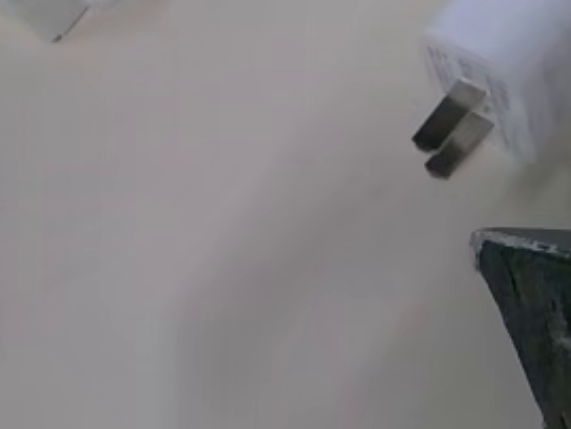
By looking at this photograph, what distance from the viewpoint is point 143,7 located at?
0.769ft

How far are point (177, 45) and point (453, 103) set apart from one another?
0.090 metres

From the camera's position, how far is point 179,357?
0.599 ft

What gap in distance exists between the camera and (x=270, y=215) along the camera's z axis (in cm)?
19.1

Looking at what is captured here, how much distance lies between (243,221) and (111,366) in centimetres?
4.5

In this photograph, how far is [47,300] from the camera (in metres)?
0.203

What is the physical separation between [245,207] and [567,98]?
6.9 cm

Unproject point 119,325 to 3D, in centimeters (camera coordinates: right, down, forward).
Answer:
(-3.8, 2.6, 19.2)

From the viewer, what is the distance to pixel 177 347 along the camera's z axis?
18.4 cm

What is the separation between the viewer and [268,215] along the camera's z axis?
19.1 cm

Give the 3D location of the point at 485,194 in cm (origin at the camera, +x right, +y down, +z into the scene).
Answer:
(3.8, -0.4, 17.6)

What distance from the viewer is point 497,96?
6.16 inches

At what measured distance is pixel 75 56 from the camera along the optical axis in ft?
0.775

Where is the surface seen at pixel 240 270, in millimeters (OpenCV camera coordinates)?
(-10, 12, 187)

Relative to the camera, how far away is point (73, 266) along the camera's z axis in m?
0.206

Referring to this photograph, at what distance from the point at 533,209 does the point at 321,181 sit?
0.044 meters
